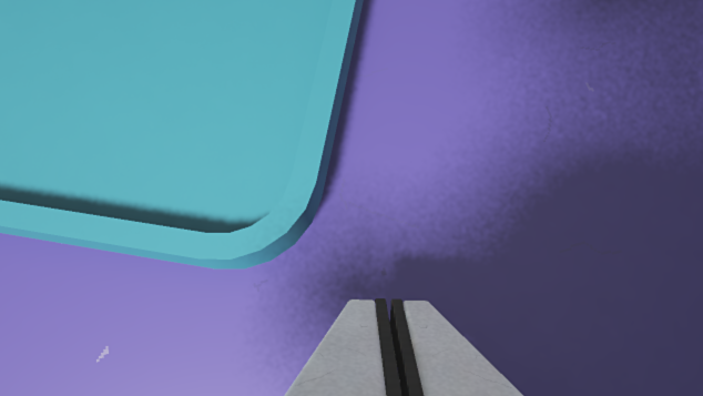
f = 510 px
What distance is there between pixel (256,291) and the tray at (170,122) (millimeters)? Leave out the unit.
51
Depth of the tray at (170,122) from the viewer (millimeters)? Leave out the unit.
136
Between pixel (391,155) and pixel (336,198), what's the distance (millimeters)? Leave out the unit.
18
